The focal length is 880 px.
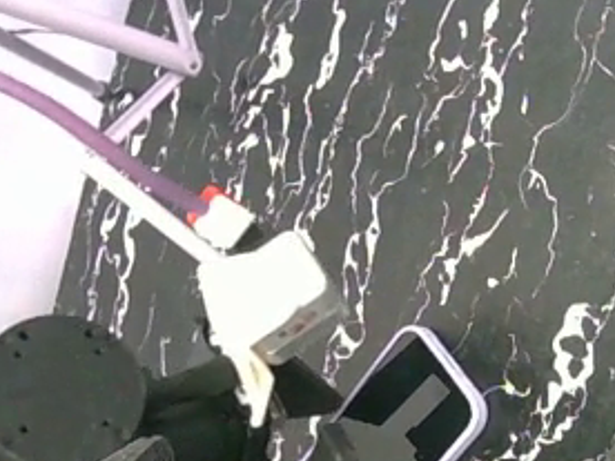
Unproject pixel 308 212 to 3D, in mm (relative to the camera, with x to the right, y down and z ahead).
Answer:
(2, -11, 583)

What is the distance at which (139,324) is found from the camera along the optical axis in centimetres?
71.9

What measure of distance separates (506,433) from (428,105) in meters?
0.197

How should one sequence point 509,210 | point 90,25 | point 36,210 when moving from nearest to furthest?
1. point 509,210
2. point 90,25
3. point 36,210

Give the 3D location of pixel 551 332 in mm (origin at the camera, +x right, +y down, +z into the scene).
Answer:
(122, 51, 426)

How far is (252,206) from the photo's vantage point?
0.630 m

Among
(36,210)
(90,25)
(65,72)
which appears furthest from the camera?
(36,210)

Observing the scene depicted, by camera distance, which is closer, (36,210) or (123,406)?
(123,406)

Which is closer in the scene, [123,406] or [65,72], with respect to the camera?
[123,406]

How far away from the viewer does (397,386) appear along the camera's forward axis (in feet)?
1.616

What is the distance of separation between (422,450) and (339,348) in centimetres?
9.5

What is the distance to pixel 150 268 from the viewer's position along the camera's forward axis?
72.0 centimetres

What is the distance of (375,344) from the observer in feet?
1.694

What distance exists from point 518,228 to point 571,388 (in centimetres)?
9.0

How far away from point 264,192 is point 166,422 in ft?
0.917

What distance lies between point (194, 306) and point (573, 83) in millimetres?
336

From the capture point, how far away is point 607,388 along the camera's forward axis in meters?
0.397

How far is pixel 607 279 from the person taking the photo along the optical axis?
409 mm

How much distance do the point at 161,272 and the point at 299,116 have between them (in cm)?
18.3

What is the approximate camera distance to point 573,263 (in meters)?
0.425

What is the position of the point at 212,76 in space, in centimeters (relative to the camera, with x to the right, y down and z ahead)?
(-7.0, -11.5, 69.6)

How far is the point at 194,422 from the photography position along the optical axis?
37.4 cm

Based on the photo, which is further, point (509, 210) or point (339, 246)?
point (339, 246)
